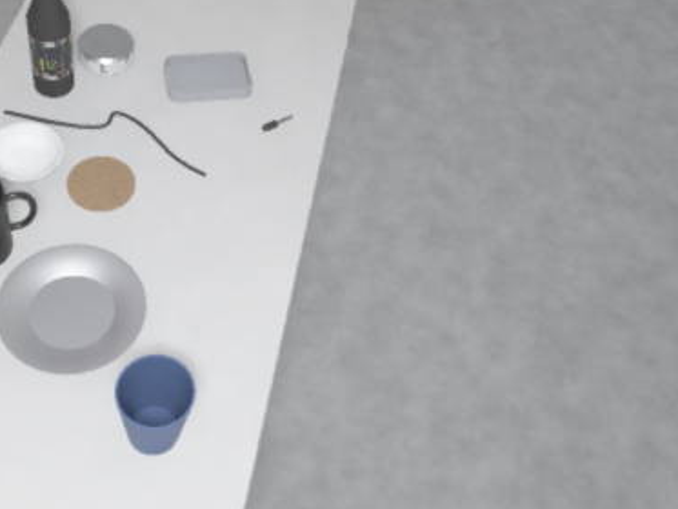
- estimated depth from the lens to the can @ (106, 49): 142 cm.
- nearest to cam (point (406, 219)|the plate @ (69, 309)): The plate @ (69, 309).
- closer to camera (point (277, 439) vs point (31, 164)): Point (31, 164).
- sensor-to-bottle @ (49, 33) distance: 129 cm.
